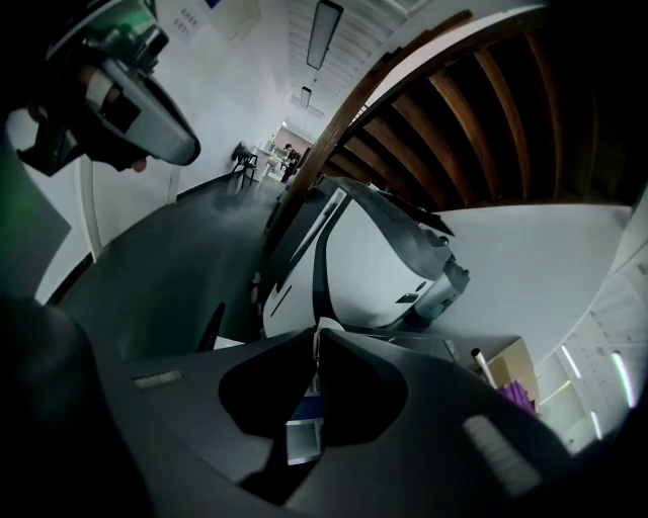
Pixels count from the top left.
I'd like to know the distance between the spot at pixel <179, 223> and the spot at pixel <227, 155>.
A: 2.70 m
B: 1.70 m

B

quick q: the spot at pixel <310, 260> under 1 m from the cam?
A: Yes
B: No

A

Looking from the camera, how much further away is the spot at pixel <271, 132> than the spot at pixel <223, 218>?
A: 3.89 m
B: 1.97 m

B

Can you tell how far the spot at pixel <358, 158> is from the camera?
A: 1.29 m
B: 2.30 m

A

